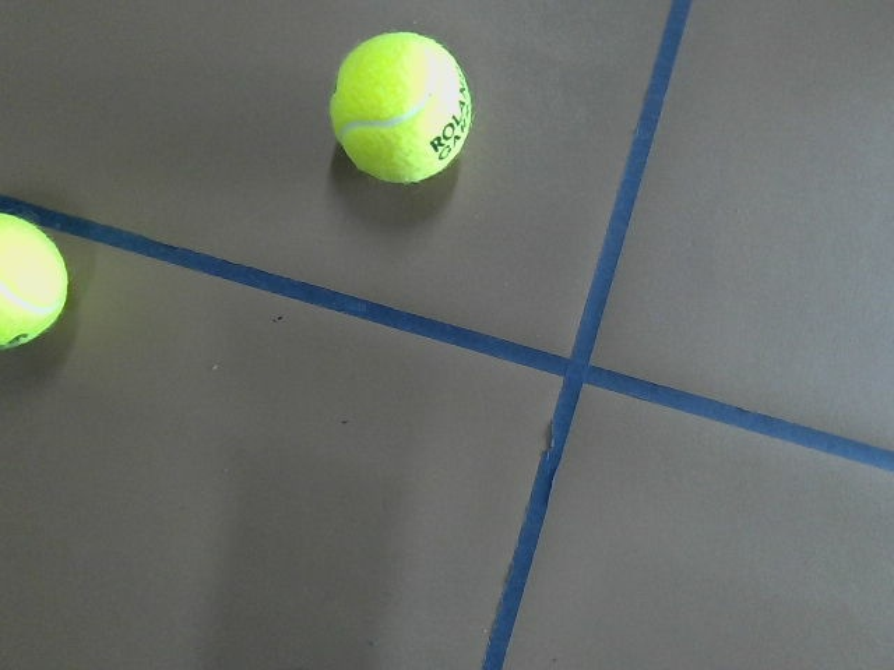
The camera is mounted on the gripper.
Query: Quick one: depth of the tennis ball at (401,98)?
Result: 28 centimeters or so.
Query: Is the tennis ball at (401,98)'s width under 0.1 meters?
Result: yes
